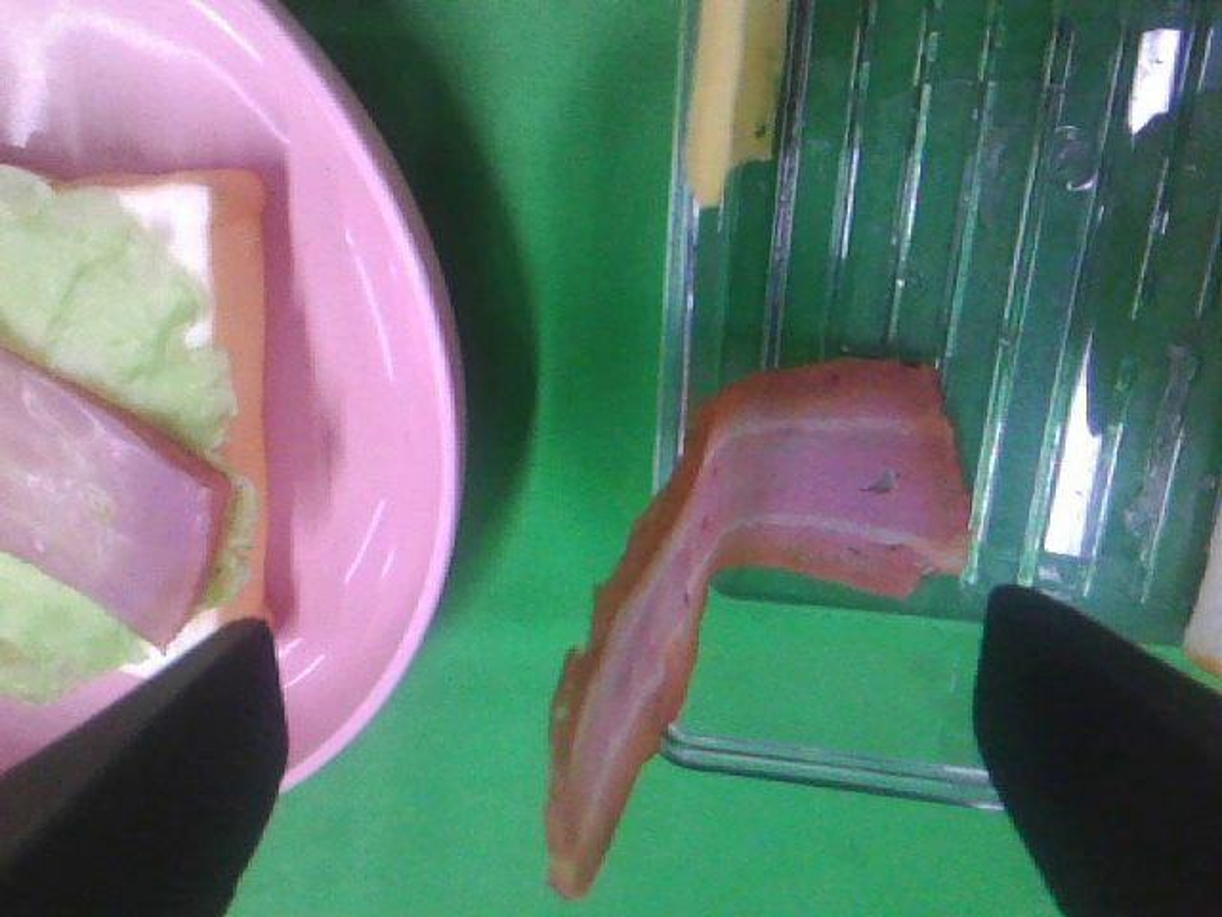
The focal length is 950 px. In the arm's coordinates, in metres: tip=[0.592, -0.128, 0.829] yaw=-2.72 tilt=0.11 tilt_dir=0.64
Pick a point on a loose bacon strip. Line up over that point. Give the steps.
Loose bacon strip: pixel (764, 518)
Where the gripper would land: (612, 671)
Error right in the picture ≈ 0.025 m
Error up in the picture ≈ -0.017 m (measured parallel to the ground, though from here the point appears above the landing spot)
Picture right, in the arm's axes = (cos(yaw), sin(yaw)) = (cos(-2.72), sin(-2.72)) = (-0.912, -0.409)
Picture up, in the arm's axes = (-sin(yaw), cos(yaw)) = (0.409, -0.912)
Move = error right * picture right + error up * picture up = 0.025 * (-0.912, -0.409) + (-0.017) * (0.409, -0.912) = (-0.030, 0.005) m
New position = tip + move = (0.592, -0.128) + (-0.030, 0.005) = (0.562, -0.123) m
Distance to move = sqrt((-0.030)^2 + 0.005^2) = 0.030 m
Already lined up (within 0.02 m)? 0.030 >= 0.02, so no
